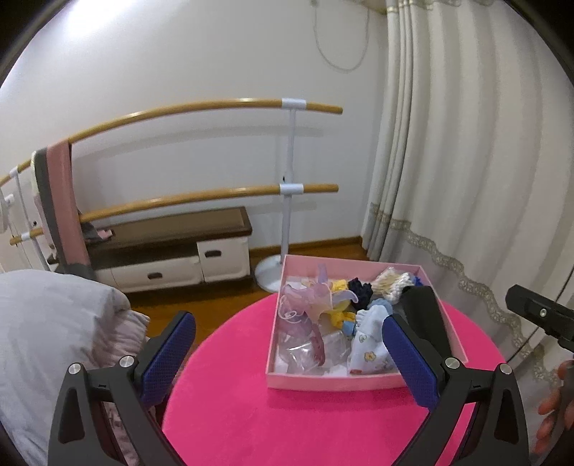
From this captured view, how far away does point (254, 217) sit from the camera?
1.721 metres

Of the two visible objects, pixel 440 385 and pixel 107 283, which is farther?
pixel 107 283

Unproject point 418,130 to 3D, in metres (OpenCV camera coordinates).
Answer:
(0.820, -0.776, 1.174)

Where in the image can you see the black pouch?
[427, 315]

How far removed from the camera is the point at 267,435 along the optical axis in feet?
0.729

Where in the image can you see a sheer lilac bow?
(309, 298)

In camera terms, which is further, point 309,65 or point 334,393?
point 309,65

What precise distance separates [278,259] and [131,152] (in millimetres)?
1359

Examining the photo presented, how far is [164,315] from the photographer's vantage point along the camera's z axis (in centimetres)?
134.1

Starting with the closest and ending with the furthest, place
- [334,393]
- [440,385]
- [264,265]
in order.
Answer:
[440,385], [334,393], [264,265]

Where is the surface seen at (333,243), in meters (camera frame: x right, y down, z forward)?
(0.385, -0.045, 2.172)

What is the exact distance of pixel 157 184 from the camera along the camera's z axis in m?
1.334

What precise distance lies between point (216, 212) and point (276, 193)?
52.9 centimetres

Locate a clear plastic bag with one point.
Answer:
(305, 353)

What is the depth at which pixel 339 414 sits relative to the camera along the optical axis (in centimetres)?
25.4

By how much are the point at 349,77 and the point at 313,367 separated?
1856mm

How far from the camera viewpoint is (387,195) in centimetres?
156.4

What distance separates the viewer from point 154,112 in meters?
0.849

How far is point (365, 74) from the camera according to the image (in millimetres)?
1343

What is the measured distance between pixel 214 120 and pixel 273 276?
3.817 feet

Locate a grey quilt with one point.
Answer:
(47, 341)
